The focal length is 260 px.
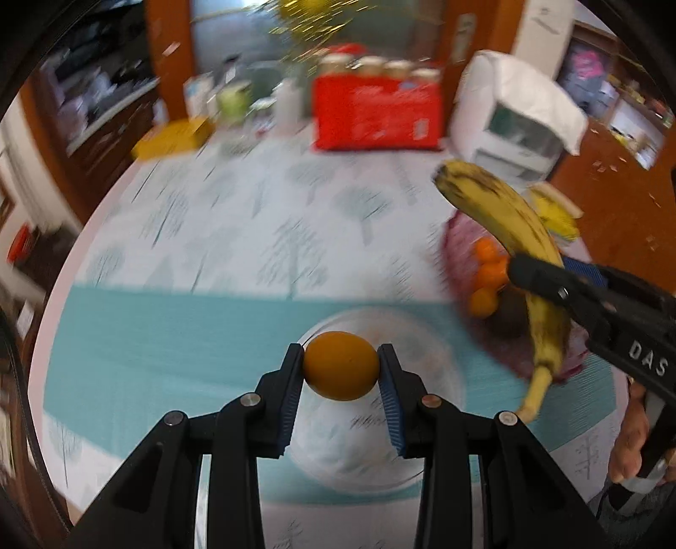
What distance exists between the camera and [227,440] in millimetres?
56

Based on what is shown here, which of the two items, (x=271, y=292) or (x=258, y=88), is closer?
(x=271, y=292)

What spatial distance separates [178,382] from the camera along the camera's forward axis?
0.759 ft

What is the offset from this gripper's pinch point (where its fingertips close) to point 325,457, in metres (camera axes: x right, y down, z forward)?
(-0.010, 0.130, 0.081)

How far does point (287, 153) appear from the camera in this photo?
1.498ft

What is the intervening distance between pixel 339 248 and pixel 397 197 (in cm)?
15.7

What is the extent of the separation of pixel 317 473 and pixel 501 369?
24.7 centimetres

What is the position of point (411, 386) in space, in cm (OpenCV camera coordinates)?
(2.6, 3.5, 8.5)

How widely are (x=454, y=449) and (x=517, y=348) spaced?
286mm

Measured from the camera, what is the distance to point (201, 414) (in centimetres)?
21.8

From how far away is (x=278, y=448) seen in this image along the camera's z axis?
0.205 ft

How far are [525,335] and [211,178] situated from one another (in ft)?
1.84

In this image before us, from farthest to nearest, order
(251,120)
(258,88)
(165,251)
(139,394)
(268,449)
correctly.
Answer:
(251,120)
(258,88)
(165,251)
(139,394)
(268,449)

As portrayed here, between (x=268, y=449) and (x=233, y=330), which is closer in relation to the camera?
(x=268, y=449)

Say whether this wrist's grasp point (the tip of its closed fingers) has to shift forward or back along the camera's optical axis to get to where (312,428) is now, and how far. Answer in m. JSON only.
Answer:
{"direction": "forward", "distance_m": 0.096}

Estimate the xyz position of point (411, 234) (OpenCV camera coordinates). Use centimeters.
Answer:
(11.1, -7.7, 36.9)

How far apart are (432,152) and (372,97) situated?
0.664 ft

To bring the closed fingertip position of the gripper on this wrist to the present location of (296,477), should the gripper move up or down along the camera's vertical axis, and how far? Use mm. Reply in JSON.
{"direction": "down", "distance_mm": 149}

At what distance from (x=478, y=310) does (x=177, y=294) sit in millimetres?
368

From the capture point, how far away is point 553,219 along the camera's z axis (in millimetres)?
379

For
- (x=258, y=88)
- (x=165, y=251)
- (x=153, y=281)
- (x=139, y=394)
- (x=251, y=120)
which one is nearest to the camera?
(x=139, y=394)

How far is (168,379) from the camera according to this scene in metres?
0.23

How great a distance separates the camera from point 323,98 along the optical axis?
1.253ft

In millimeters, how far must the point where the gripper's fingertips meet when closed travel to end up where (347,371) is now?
28

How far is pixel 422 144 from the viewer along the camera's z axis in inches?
18.90

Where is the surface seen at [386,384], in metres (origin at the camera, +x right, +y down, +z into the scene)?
(0.020, 0.039, 0.099)

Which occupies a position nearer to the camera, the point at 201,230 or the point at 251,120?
the point at 201,230
